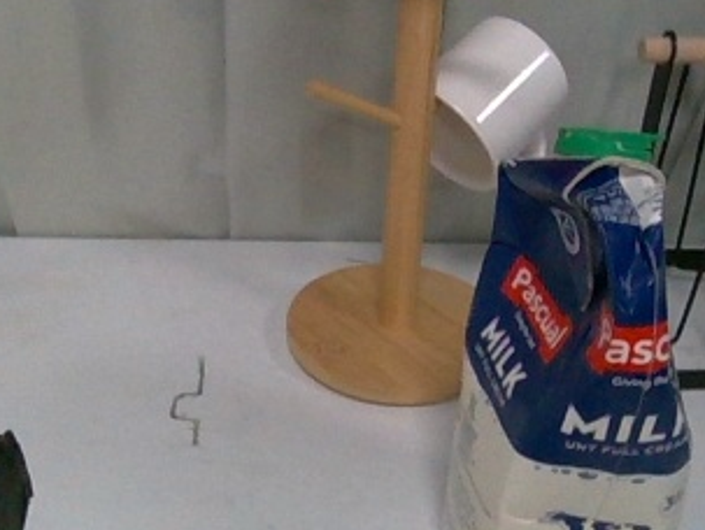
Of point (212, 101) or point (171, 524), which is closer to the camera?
point (171, 524)

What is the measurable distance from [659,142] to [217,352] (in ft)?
0.903

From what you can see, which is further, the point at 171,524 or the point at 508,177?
the point at 171,524

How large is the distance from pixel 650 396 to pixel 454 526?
0.133 m

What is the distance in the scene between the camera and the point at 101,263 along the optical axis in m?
0.598

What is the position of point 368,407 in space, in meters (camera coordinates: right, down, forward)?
(0.008, 0.076, 0.497)

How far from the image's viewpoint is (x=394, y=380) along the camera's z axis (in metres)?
0.496

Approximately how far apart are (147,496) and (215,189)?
225 mm

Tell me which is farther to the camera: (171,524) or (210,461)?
(210,461)

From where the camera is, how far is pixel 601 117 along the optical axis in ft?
1.868

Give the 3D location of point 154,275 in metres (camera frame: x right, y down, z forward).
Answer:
(-0.127, 0.007, 0.590)

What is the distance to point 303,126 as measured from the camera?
1.850 ft

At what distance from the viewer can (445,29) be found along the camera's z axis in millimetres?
515

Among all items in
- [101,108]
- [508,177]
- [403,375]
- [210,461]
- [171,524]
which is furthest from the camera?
[101,108]

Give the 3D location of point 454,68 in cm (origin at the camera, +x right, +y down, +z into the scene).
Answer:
(5.2, -10.1, 47.8)

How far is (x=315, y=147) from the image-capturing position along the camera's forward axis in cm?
57.6

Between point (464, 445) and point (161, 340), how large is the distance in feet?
0.751

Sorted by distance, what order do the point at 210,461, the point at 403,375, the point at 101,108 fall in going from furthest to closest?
the point at 101,108 → the point at 403,375 → the point at 210,461

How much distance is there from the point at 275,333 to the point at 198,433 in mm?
92

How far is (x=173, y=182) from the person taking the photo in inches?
23.29

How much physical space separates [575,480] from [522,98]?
231 mm

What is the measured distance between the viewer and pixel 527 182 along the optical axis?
0.312m

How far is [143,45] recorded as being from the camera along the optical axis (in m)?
0.527
